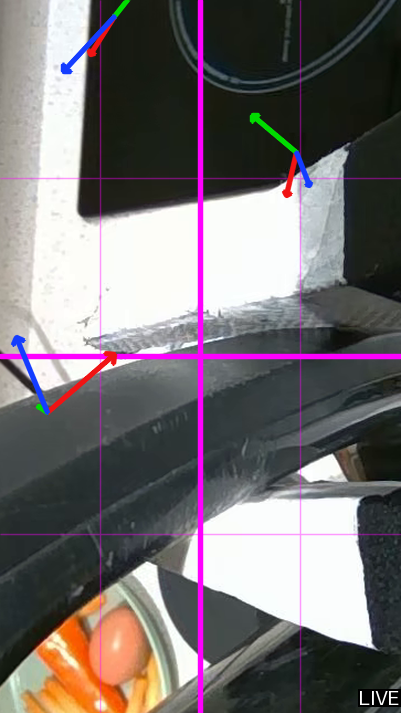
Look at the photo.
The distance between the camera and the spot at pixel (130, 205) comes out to 569 millimetres.
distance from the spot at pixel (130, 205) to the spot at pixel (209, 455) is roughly 509 millimetres
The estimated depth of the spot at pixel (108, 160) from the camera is 586 millimetres.
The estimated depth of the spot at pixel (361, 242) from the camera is 78 millimetres.
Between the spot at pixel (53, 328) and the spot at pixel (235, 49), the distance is 249 millimetres.
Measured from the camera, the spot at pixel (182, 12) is 558 millimetres away.
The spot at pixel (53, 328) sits 614 millimetres from the camera.
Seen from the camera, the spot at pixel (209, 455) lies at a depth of 78 millimetres.
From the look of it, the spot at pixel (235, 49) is 526 millimetres from the camera.
